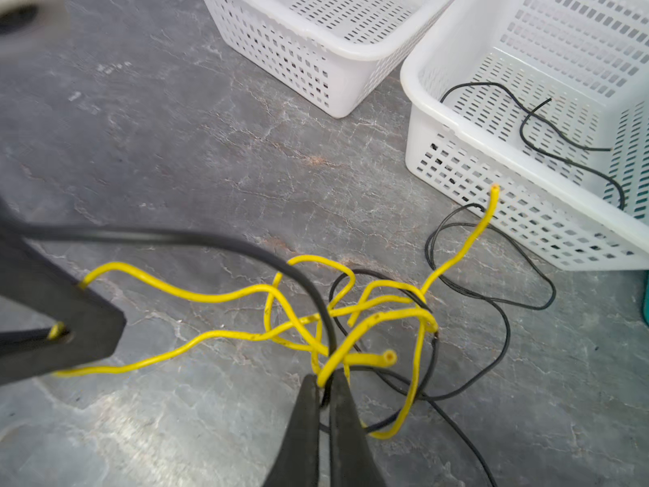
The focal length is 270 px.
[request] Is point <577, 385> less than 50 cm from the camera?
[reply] Yes.
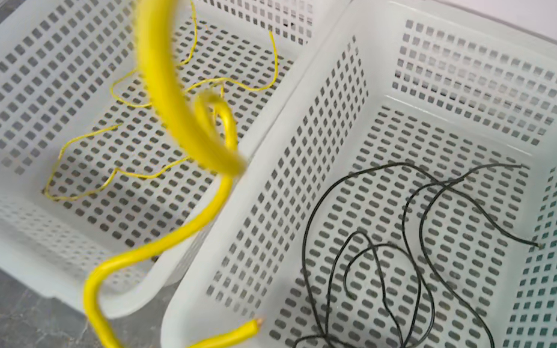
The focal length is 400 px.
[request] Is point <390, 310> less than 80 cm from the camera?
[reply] Yes.
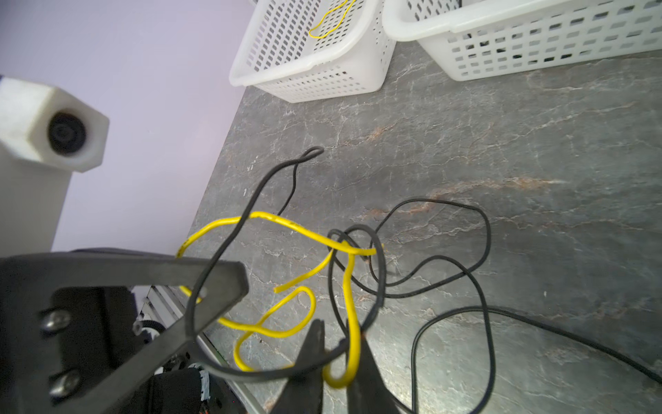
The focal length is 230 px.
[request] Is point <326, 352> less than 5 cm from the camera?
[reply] No.
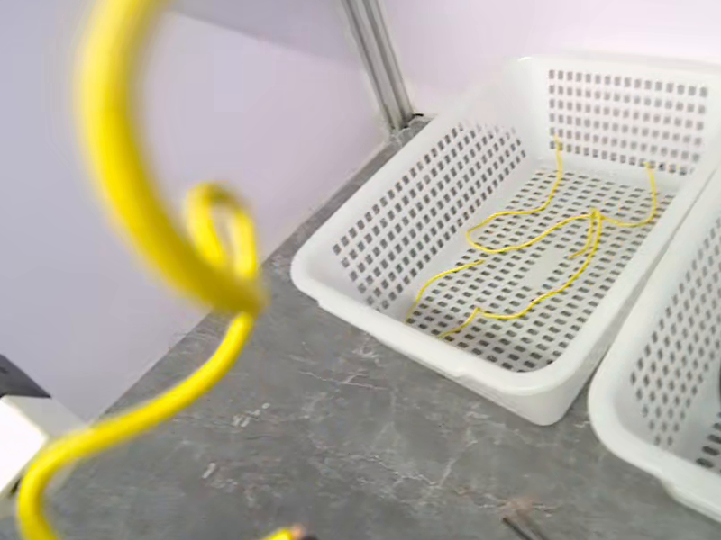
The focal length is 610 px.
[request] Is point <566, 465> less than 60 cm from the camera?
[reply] Yes.
